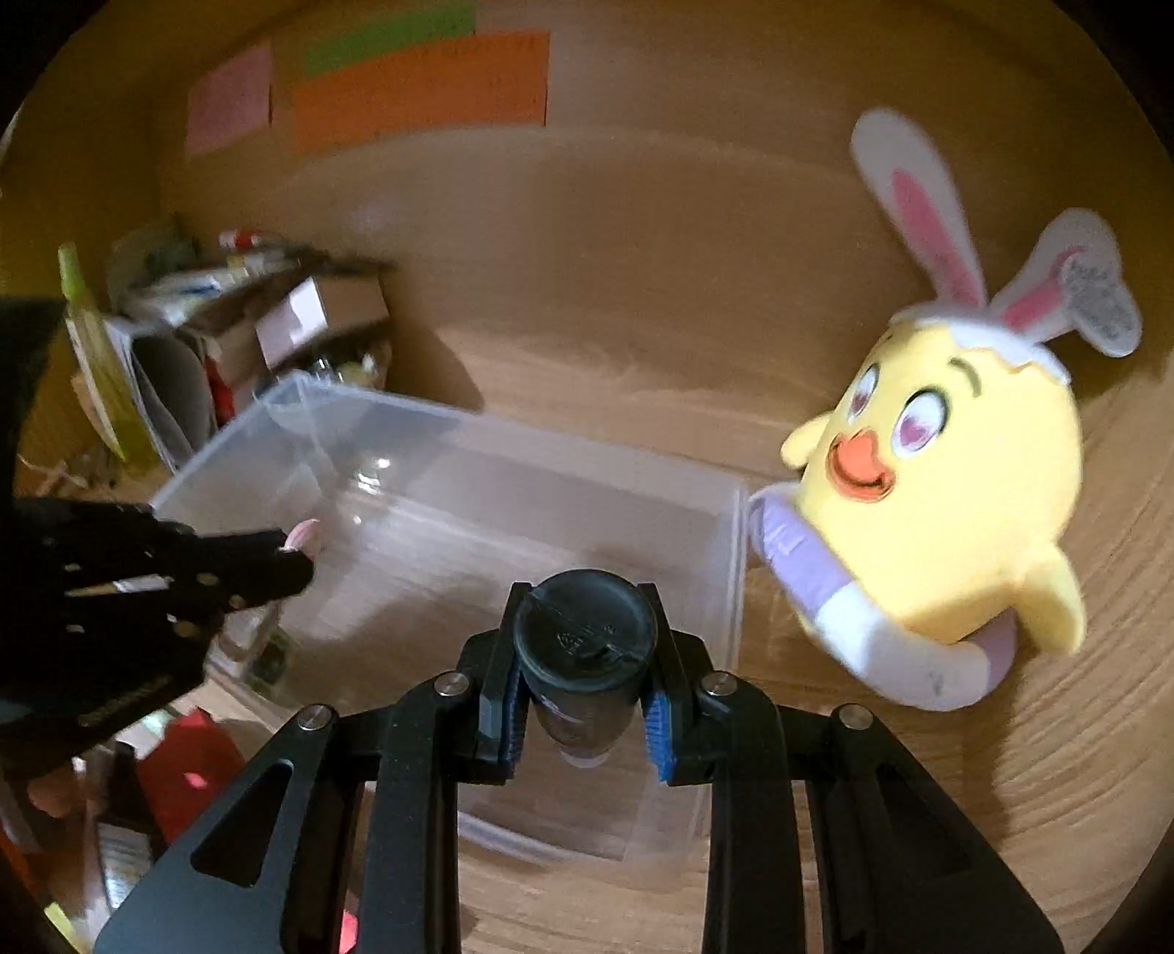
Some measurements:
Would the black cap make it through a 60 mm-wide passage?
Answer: yes
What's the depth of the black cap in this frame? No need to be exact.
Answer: 85 mm
